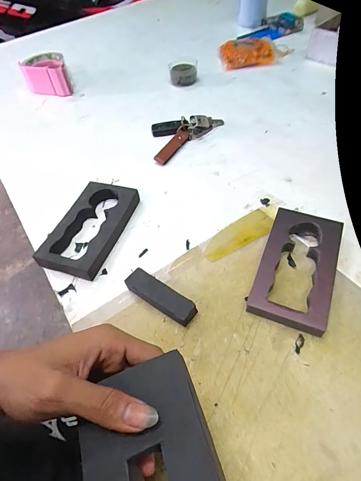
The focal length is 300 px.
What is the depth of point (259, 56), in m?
0.623
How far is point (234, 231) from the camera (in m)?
0.383
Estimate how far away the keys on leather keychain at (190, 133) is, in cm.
52.5
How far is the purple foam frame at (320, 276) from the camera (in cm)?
33.7
